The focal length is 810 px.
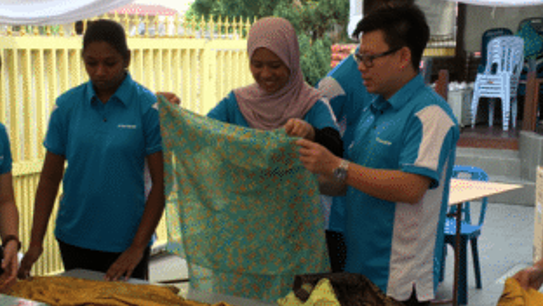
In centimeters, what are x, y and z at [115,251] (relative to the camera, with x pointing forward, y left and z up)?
(313, 61, -38)

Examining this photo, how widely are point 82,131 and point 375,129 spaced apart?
3.69ft

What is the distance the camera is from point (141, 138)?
308 centimetres

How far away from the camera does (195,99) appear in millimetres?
7655

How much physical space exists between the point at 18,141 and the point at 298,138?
3982 millimetres

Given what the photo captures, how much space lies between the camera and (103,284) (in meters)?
2.79

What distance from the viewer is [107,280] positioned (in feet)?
9.57

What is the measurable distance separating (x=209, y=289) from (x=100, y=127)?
740 millimetres

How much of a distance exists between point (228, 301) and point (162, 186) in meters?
0.57

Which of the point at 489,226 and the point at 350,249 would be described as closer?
the point at 350,249

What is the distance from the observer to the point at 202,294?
2.83 meters

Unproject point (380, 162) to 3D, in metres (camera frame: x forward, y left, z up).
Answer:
(2.62, -0.35, -0.03)

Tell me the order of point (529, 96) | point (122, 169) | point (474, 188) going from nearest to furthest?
point (122, 169) < point (474, 188) < point (529, 96)

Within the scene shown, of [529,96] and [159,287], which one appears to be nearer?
[159,287]

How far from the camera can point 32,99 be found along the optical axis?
6.12 metres

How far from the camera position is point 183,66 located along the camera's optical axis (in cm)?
748

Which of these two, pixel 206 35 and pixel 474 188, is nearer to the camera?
pixel 474 188

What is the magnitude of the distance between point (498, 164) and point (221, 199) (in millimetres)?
8141

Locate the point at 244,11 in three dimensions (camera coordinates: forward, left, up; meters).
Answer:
(14.73, 0.49, 2.57)

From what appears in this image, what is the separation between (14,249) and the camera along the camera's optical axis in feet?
9.17

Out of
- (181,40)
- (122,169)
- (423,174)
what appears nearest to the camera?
(423,174)

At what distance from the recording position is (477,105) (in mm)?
12556

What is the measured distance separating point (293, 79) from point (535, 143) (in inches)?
299
